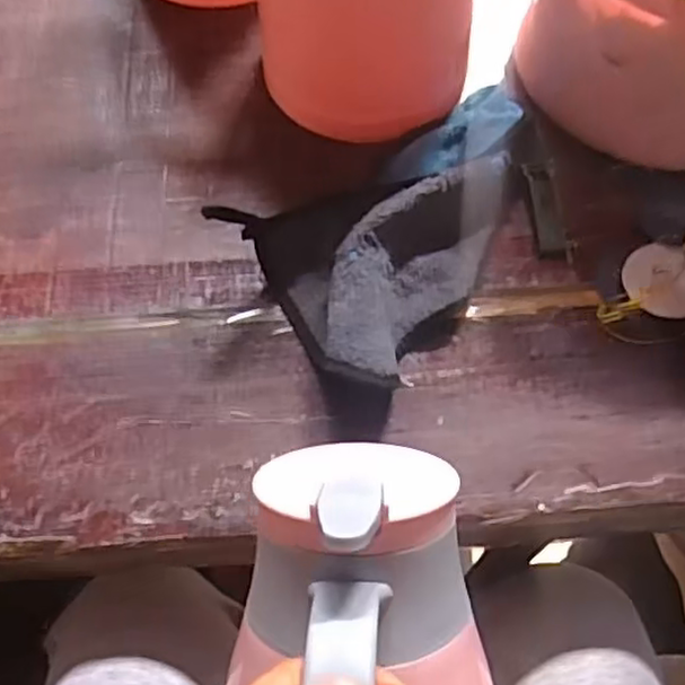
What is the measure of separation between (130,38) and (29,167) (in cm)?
12.9

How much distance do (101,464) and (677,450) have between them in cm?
30.3

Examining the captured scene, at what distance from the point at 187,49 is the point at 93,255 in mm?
184

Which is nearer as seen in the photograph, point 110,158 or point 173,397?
point 173,397

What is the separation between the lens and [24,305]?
448mm

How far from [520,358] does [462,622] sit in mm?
160

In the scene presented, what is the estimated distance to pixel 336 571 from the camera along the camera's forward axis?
0.961 feet

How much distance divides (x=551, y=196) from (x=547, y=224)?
1.9cm

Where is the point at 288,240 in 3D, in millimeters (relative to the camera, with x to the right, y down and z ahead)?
(-31, -58, 443)

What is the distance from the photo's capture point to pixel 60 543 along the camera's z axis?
380 millimetres

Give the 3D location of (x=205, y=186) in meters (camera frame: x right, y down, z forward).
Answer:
(-0.086, -0.098, 0.490)

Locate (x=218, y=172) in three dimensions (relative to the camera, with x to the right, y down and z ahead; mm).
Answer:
(-79, -109, 497)

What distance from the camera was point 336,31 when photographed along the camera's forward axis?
0.454 m

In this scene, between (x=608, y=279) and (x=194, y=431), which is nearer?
(x=194, y=431)

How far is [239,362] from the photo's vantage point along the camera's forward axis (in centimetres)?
43.0

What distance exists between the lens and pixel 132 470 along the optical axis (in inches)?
15.68

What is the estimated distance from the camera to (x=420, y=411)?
1.358ft

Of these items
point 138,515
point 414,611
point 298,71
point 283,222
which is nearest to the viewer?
point 414,611

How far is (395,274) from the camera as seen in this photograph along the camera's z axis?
440mm

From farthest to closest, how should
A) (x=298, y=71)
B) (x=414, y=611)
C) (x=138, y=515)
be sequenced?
(x=298, y=71) → (x=138, y=515) → (x=414, y=611)

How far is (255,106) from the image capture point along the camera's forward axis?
1.716 feet

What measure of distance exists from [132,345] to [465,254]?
0.197 meters
